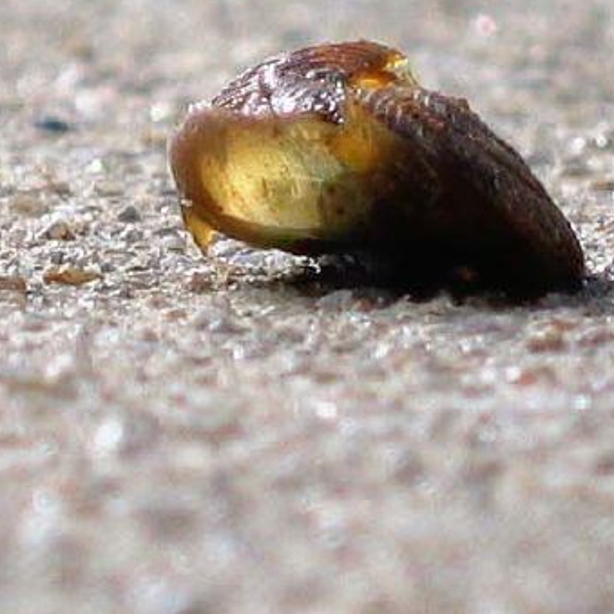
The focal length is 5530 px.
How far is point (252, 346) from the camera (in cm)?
33.6
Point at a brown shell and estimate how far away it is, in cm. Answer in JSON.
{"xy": [370, 176], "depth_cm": 34.3}
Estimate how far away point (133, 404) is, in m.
0.325
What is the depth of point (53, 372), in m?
0.330
